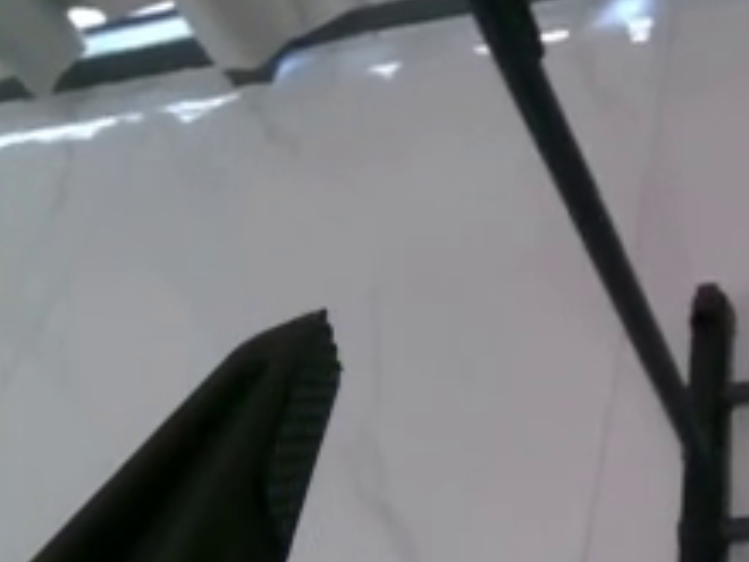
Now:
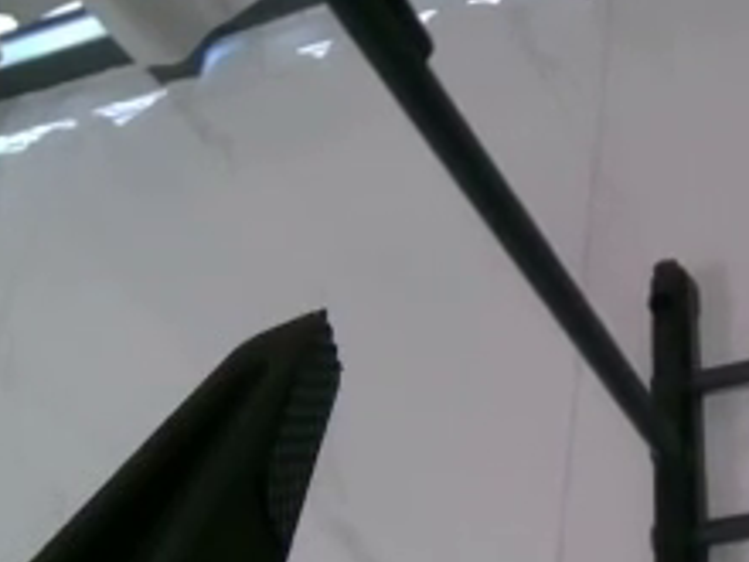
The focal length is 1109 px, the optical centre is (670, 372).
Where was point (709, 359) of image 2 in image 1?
[742, 374]
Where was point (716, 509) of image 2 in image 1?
[739, 509]
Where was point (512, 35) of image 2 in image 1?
[575, 71]
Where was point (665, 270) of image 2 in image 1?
[706, 292]
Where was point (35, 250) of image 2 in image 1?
[100, 229]
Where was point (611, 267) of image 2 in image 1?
[653, 287]
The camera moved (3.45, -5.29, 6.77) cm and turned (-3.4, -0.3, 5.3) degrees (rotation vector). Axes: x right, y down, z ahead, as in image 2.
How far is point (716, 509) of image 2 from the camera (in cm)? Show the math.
In image 1: (739, 509)
Lens distortion: small
Without the rotation = (739, 509) rotated by (3.4, 0.3, -5.3) degrees = (754, 436)
Shift in y = 436 − 509 = -73 px
Pixels from centre = 436 − 372 = 64 px
Depth = (focal length × move down − pixels from centre × move ahead) / shift = (1109 × (-5.29) − 64 × 6.77) / (-73) = (-5866.61 − 433.28) / (-73) = -6299.89 / (-73) = 86.3 cm
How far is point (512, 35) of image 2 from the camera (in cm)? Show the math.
In image 1: (575, 71)
Lens distortion: small
Without the rotation = (575, 71) rotated by (3.4, 0.3, -5.3) degrees = (548, 9)
Shift in x = 548 − 512 = 36 px
Pixels from centre = 548 − 670 = -122 px
Depth = (focal length × move right − pixels from centre × move ahead) / shift = (1109 × 3.45 − (-122) × 6.77) / 36 = (3826.05 − (-825.94)) / 36 = 4651.99 / 36 = 129.2 cm
